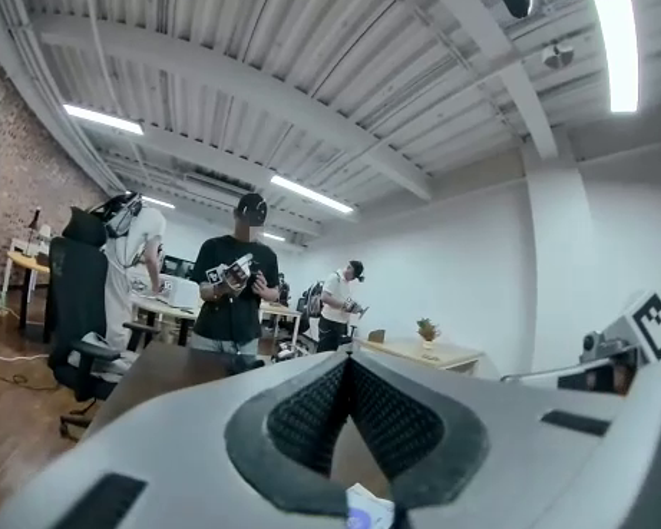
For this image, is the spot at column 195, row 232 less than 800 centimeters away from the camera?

yes

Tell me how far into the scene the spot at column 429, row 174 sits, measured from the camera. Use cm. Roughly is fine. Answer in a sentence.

Seen from the camera, the spot at column 429, row 174 lies at a depth of 266 centimeters.

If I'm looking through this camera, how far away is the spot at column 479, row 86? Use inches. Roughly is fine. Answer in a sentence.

In camera coordinates, the spot at column 479, row 86 has a depth of 48 inches.

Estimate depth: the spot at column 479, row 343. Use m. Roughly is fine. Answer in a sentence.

The distance between the lens and the spot at column 479, row 343 is 1.96 meters.

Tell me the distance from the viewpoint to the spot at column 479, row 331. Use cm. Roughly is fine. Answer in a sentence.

The camera sees the spot at column 479, row 331 at a depth of 198 centimeters.

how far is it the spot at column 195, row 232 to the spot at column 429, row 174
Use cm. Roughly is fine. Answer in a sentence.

Measured in 3D, the distance from the spot at column 195, row 232 to the spot at column 429, row 174 is 498 centimeters.

